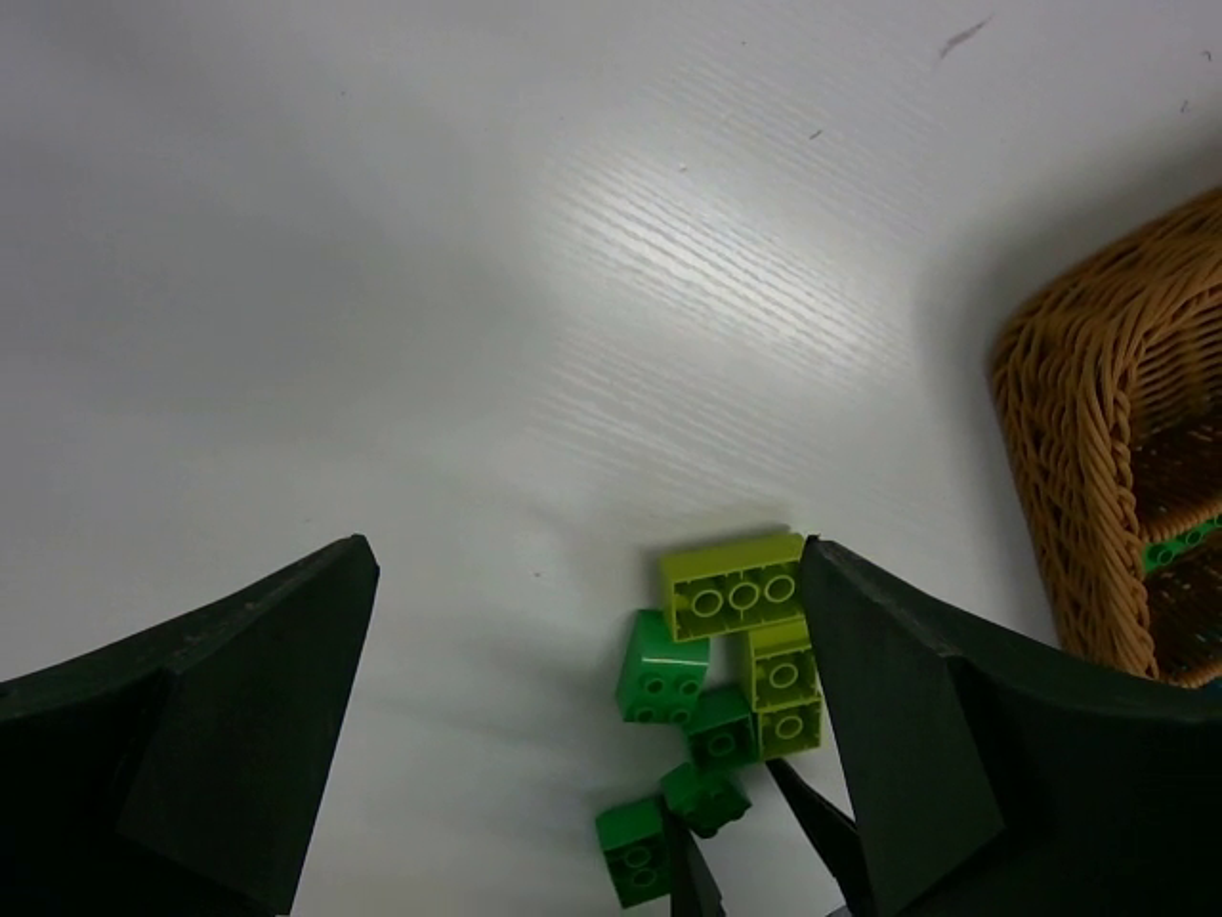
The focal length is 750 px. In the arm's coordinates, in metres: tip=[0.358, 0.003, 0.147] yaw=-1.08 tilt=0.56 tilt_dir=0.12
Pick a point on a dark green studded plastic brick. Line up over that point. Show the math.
Dark green studded plastic brick: pixel (663, 669)
Where the gripper would land: (515, 381)
Gap right in the picture ≈ 0.055 m
Gap up in the picture ≈ -0.127 m
Picture right, in the arm's axes = (cos(yaw), sin(yaw)) = (cos(-1.08), sin(-1.08)) = (0.471, -0.882)
Picture up, in the arm's axes = (-sin(yaw), cos(yaw)) = (0.882, 0.471)
Move = gap right × picture right + gap up × picture up = 0.055 × (0.471, -0.882) + (-0.127) × (0.882, 0.471) = (-0.086, -0.108) m
New position = tip + move = (0.358, 0.003) + (-0.086, -0.108) = (0.272, -0.105) m
Length of the move = √((-0.086)² + (-0.108)²) = 0.138 m
Lined up before moving (within 0.02 m)? 0.138 ≥ 0.02, so no
